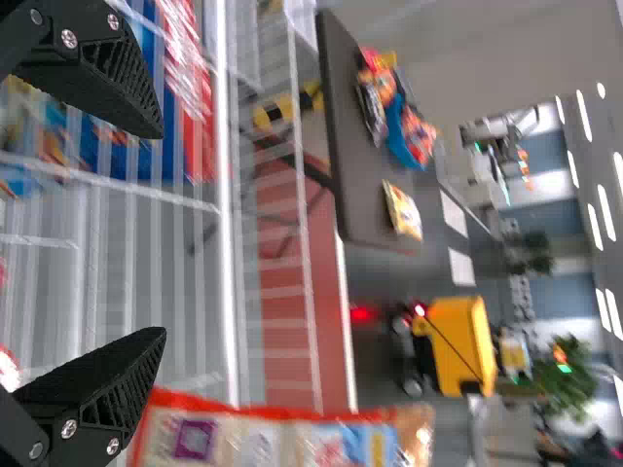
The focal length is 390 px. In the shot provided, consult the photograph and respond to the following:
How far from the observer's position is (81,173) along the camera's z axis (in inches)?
10.73

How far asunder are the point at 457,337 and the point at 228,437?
305.7 cm

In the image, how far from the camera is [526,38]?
149.4 centimetres

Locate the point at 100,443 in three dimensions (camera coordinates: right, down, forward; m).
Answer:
(-0.062, 0.061, 0.109)

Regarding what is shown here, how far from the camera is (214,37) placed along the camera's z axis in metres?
0.431

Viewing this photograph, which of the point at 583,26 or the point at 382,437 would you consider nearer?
the point at 382,437

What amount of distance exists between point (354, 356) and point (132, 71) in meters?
2.732

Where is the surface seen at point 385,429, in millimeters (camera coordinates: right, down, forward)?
(50, 143, 274)

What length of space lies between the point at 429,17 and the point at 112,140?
1.523 m

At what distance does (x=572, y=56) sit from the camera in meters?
1.611

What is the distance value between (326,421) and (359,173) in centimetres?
99.1

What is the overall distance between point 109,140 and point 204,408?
10.19 inches

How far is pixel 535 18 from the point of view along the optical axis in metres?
1.403

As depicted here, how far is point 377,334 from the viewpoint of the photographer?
3.030 meters

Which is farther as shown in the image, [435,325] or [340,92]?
[435,325]

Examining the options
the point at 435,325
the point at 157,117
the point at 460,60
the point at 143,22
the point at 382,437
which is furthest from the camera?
the point at 435,325

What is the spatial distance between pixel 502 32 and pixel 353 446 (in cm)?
165.9

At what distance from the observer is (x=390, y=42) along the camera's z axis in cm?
161.4

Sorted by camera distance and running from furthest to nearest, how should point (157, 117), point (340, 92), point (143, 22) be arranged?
point (340, 92)
point (143, 22)
point (157, 117)

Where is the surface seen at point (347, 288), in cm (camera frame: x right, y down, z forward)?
(22.2, 41.2, 275.8)

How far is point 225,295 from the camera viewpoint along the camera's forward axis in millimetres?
384

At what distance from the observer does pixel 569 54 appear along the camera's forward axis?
159.7 centimetres

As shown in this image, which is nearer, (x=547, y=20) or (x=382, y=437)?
(x=382, y=437)
